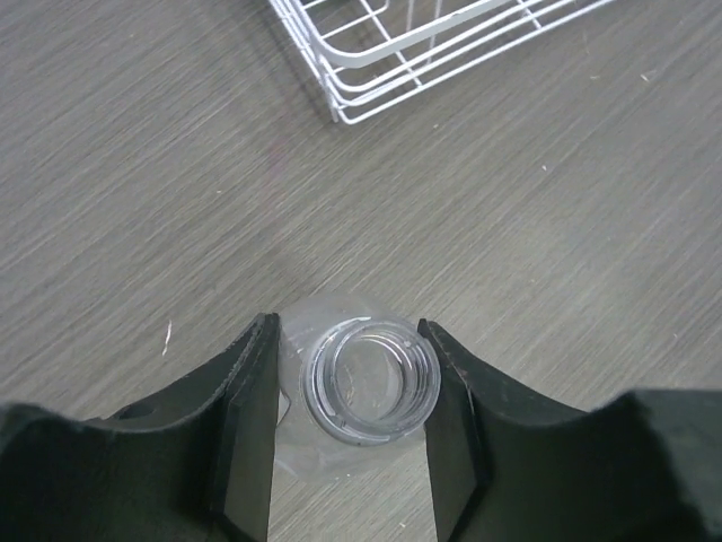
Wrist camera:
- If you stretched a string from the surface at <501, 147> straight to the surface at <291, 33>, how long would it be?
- 19 centimetres
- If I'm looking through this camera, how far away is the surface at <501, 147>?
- 35 centimetres
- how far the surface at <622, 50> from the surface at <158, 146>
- 39 centimetres
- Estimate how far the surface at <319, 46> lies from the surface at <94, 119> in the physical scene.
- 21 centimetres
